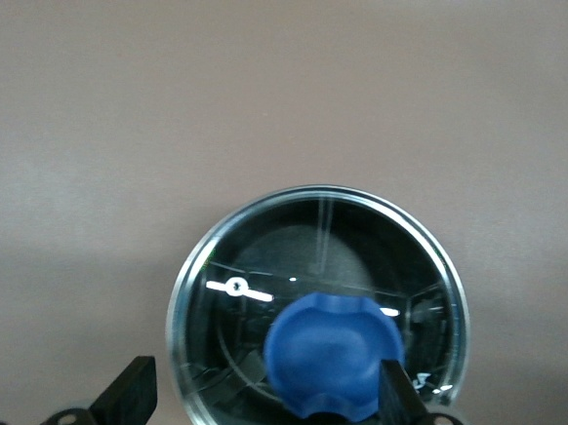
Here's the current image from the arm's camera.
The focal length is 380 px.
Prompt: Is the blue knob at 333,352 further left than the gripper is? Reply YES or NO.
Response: NO.

